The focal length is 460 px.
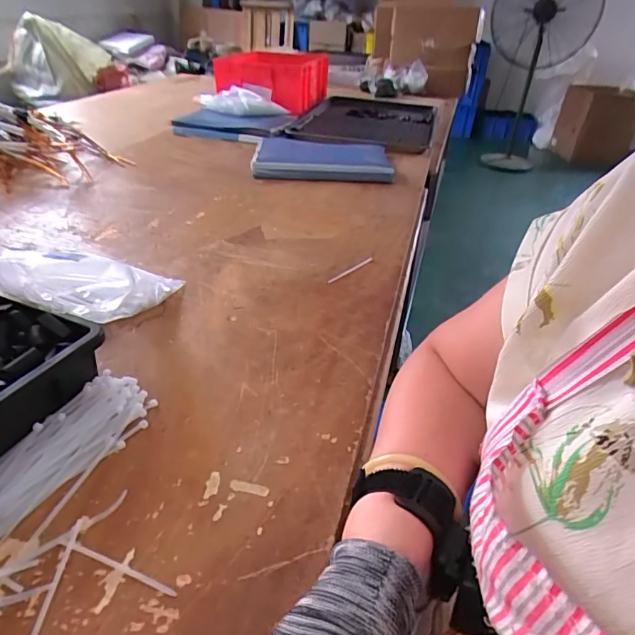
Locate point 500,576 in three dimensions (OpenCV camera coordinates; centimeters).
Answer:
(8.0, 11.4, 20.3)

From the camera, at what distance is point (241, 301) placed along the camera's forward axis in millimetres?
608

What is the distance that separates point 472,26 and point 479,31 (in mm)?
124

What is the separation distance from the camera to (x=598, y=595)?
0.190m

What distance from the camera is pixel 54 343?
43.9 cm

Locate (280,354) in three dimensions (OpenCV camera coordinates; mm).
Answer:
(-43, 43, 529)

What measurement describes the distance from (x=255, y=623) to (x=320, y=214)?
687 millimetres

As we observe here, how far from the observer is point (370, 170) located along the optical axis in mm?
1023

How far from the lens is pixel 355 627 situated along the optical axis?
0.690 feet

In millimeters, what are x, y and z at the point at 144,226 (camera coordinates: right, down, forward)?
(-289, -152, 776)

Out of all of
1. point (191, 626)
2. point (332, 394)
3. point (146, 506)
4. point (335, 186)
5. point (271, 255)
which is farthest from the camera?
point (335, 186)

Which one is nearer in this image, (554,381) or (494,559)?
(494,559)

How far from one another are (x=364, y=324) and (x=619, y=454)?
0.396m

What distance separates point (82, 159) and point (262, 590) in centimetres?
96.4

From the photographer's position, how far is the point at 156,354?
0.511 meters

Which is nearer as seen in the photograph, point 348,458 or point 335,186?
point 348,458

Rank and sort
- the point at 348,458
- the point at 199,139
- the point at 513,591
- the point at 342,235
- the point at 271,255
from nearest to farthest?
the point at 513,591 < the point at 348,458 < the point at 271,255 < the point at 342,235 < the point at 199,139

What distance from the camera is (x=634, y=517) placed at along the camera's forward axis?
0.189 meters

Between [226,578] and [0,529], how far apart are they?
0.175 metres

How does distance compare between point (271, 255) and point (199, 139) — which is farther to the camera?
point (199, 139)

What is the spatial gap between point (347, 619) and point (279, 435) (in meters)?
0.226

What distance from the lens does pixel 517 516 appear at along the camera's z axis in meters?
0.217

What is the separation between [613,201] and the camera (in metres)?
0.224
